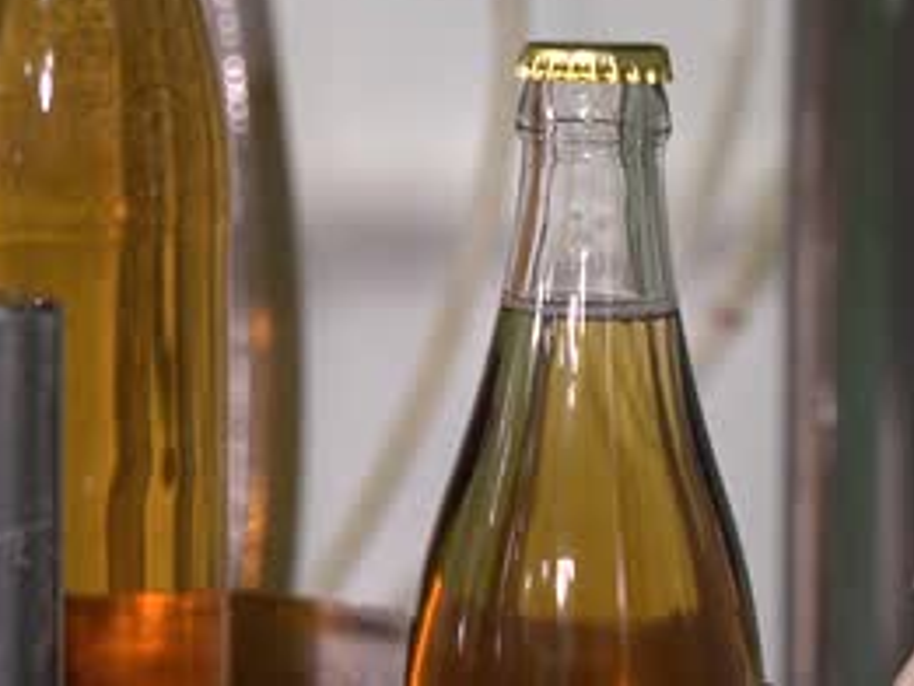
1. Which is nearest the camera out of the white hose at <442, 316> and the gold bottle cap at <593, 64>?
the gold bottle cap
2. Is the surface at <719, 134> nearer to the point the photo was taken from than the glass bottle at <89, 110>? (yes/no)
no
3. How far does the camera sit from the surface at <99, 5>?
89.9cm
